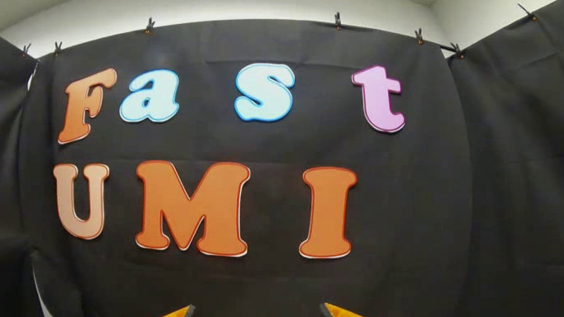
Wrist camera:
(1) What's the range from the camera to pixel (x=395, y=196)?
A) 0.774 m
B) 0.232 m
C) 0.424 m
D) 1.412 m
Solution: A
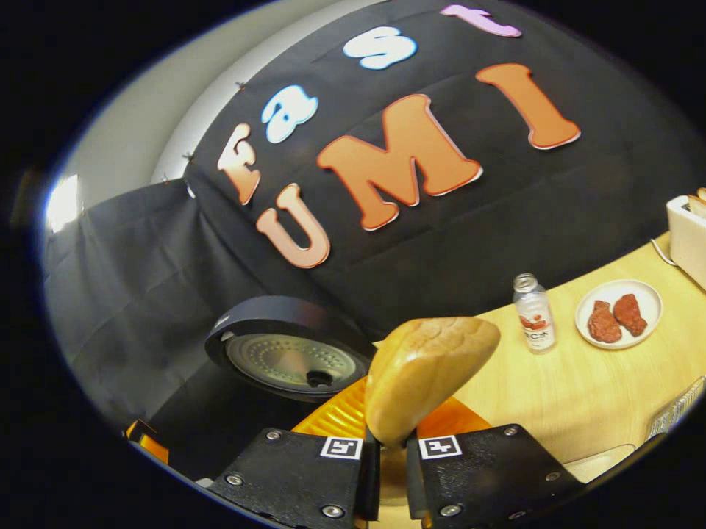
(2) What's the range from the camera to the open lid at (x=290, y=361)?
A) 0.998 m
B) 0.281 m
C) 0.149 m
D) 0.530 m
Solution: B
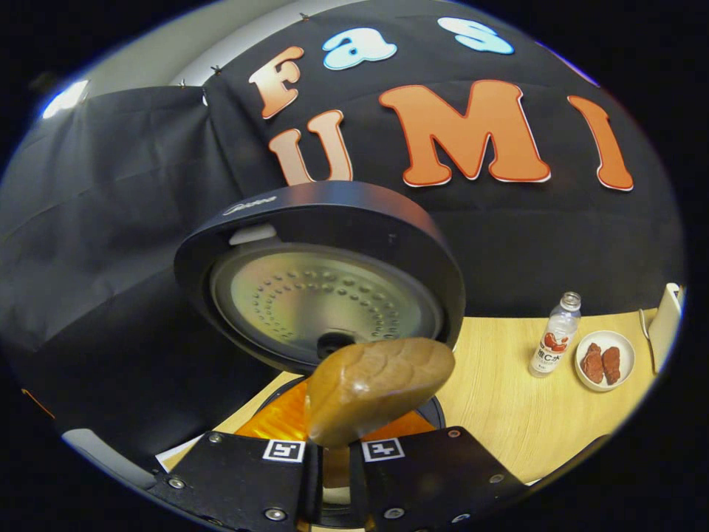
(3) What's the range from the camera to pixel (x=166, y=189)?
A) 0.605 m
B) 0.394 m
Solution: A
